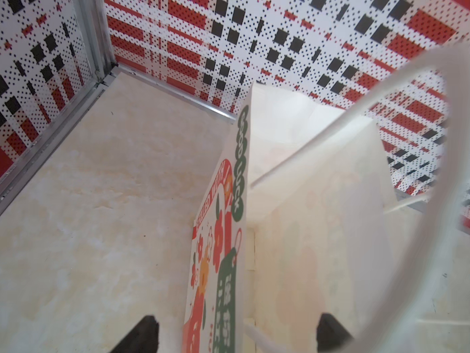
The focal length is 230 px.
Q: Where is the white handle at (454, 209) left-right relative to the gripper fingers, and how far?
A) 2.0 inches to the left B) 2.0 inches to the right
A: B
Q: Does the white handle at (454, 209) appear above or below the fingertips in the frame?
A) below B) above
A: B
